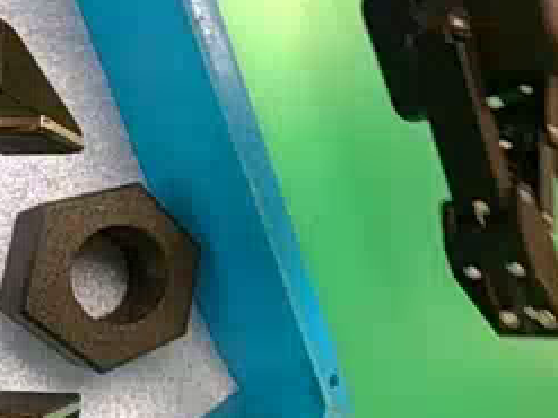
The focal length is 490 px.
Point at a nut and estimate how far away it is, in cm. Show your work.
Pixel: (120, 213)
Edge pixels: (10, 257), (193, 293)
Span in the image = sqrt((193 - 10)**2 + (293 - 257)**2) = 187 px
Physical span ~ 9.6 cm
Depth = focal length * physical span / span in the image = 490 * 9.6 / 187 = 25.2 cm
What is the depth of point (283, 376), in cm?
29.7
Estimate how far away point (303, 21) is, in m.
0.41
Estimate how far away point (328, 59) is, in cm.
43.0
